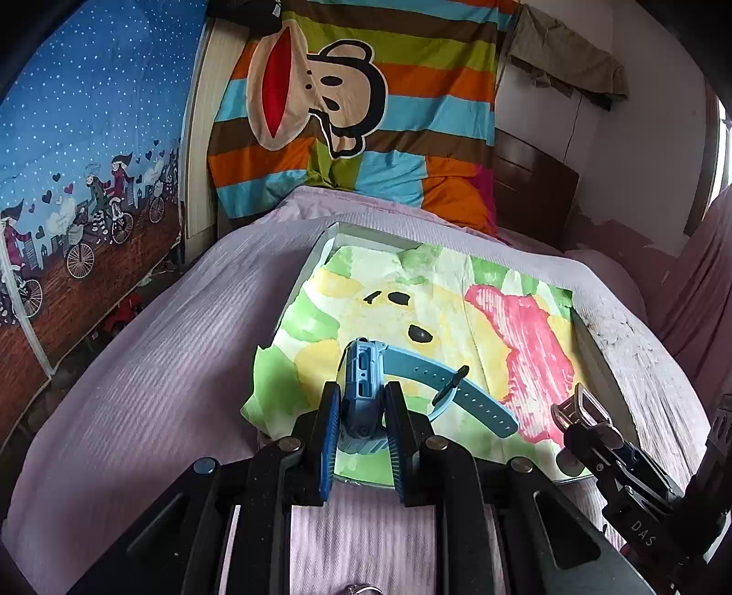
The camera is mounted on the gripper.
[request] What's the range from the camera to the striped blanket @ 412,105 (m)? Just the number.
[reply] 1.010
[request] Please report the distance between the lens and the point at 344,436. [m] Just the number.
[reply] 0.112
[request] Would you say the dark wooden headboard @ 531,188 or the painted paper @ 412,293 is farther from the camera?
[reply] dark wooden headboard
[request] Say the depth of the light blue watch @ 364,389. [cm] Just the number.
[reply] 11.4
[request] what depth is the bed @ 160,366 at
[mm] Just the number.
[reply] 139
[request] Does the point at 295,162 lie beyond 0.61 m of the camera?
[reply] Yes
